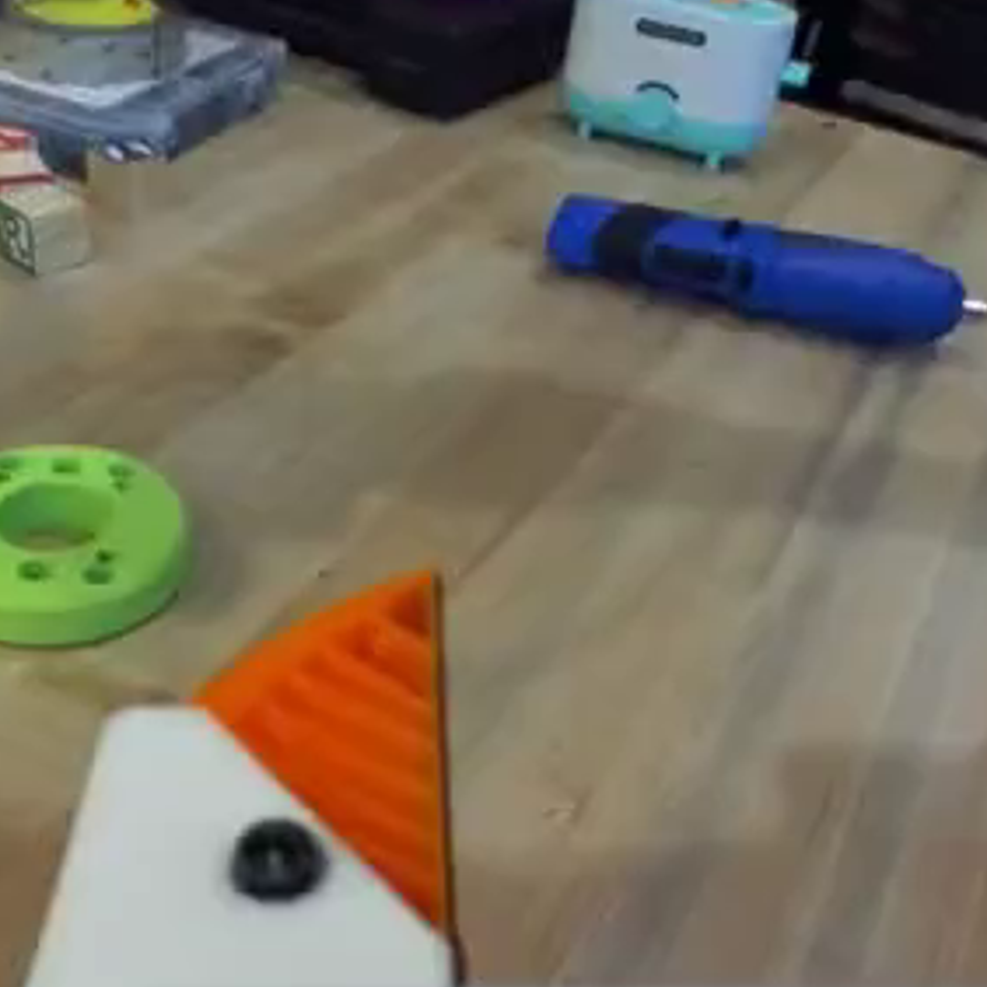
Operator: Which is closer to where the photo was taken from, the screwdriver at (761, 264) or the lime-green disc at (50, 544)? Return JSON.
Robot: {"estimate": "lime-green disc"}
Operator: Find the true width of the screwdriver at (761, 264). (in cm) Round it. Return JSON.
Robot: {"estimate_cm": 5}
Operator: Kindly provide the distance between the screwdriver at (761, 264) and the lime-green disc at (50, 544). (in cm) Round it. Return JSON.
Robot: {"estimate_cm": 36}
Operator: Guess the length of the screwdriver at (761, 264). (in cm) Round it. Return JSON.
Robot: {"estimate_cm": 21}
